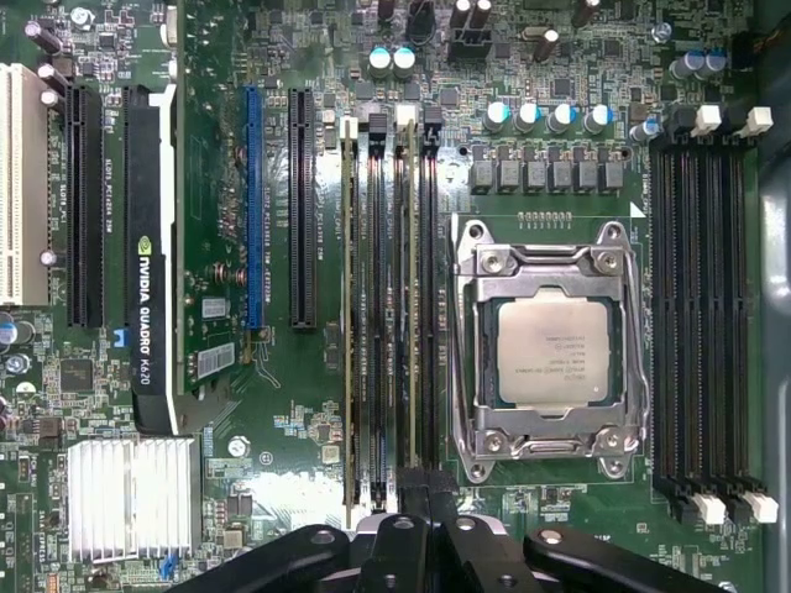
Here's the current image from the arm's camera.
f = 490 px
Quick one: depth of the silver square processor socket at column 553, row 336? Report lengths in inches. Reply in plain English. The silver square processor socket at column 553, row 336 is at a depth of 7.4 inches.
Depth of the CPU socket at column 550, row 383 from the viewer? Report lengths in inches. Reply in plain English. The CPU socket at column 550, row 383 sits 7.4 inches from the camera.
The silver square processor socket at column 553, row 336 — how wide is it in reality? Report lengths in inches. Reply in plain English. For the silver square processor socket at column 553, row 336, the width is 1.7 inches.
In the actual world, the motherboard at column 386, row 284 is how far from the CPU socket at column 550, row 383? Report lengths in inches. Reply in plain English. The Euclidean distance from the motherboard at column 386, row 284 to the CPU socket at column 550, row 383 measures 2.9 inches.
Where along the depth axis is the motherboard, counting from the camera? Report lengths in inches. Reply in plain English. From where the picture was taken, the motherboard is about 7.5 inches away.
